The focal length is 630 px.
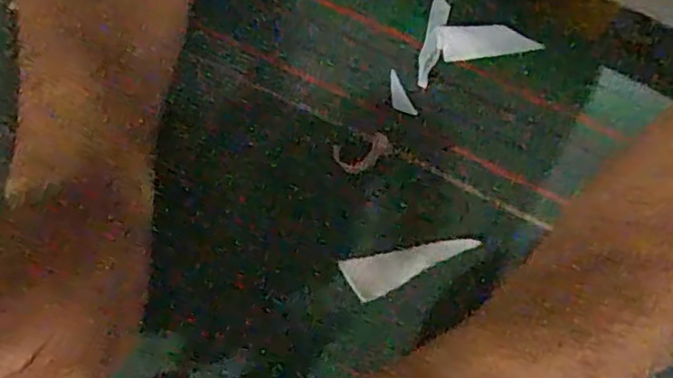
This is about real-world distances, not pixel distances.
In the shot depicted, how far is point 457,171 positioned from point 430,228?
0.110ft

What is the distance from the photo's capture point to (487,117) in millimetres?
326

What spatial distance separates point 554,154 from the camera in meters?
0.315

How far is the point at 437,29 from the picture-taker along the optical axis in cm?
33.6

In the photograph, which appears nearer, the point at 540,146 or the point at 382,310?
the point at 382,310

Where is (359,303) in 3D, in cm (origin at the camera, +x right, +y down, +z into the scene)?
(1.0, 5.2, 28.3)

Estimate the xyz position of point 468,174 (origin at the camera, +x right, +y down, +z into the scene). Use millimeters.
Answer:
(66, -7, 311)

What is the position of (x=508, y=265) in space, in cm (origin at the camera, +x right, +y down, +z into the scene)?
(7.9, 3.5, 28.8)

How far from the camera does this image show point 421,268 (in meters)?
0.292

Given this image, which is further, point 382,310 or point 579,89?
point 579,89

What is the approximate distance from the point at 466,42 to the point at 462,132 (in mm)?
50

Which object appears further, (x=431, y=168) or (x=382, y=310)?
(x=431, y=168)

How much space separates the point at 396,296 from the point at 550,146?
111 mm

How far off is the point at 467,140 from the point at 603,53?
0.090 meters

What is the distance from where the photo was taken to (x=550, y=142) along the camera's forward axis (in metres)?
0.317

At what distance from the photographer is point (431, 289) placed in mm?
287

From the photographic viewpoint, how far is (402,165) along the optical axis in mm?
311

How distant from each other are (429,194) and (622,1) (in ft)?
0.531

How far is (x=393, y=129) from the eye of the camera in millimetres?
317

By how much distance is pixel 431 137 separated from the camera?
31.8 centimetres
